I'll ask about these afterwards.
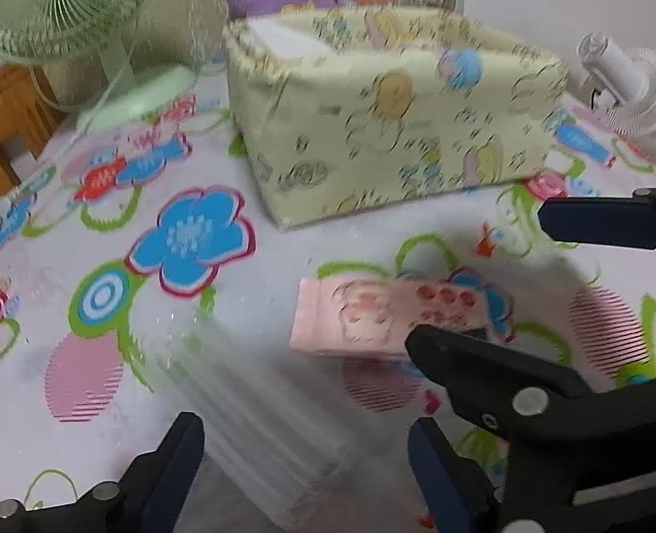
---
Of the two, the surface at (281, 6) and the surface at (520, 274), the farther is the surface at (281, 6).
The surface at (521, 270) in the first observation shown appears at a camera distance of 18.8 centimeters.
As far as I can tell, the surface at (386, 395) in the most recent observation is 14.6 centimeters from the camera.
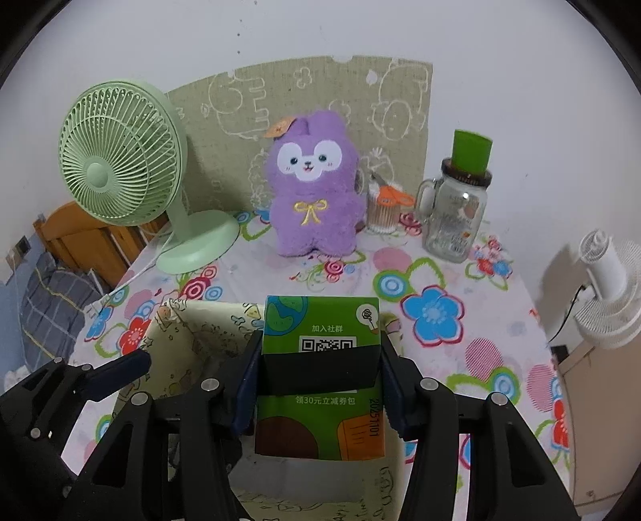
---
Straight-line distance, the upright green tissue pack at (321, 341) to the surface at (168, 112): 27.7 centimeters.
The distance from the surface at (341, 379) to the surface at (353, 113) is 38.8 centimeters.
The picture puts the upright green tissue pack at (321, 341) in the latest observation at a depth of 10.0 centimeters.
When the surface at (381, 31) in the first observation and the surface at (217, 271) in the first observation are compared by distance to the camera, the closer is the surface at (217, 271) in the first observation.
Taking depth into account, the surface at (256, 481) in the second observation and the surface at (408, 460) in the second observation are 13.7 centimeters apart.
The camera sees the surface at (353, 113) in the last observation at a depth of 33.3 centimeters.
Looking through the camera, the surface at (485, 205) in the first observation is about 22.5 centimeters away.
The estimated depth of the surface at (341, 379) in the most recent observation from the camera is 9.1 centimeters.
